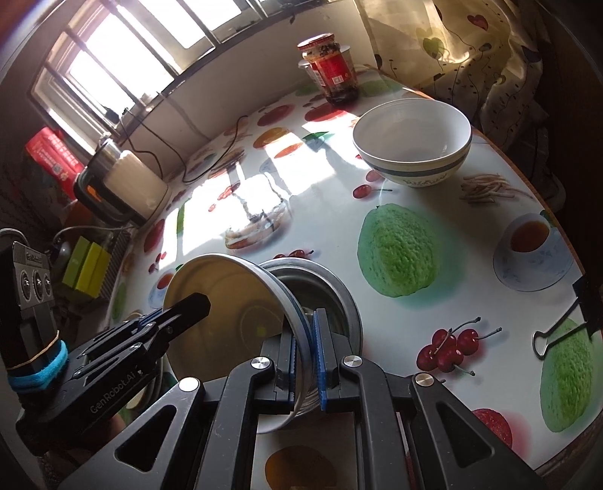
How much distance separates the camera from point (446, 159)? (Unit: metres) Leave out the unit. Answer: 0.131
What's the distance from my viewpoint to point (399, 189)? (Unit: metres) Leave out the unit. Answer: 0.210
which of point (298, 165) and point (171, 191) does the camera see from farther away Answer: point (171, 191)
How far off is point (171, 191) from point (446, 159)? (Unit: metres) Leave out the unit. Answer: 0.601
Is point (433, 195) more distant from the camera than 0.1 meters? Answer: Yes
